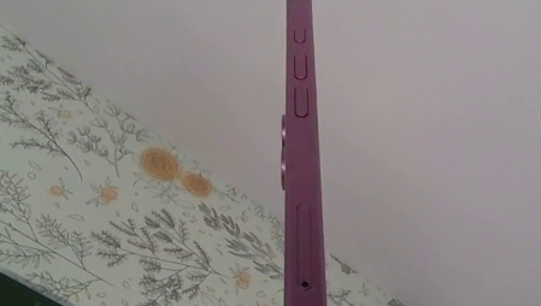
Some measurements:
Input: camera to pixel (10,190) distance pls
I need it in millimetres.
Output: Pixel (10,190) sits about 411 millimetres away.
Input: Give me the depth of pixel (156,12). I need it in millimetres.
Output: Roughly 460 millimetres.
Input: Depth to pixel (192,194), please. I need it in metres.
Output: It's 0.498 metres away.
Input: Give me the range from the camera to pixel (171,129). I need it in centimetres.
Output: Its depth is about 52.3 centimetres.
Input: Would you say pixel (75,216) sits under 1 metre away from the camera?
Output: Yes.
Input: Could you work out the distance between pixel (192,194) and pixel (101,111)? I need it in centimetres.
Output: Straight line: 12.0 centimetres.
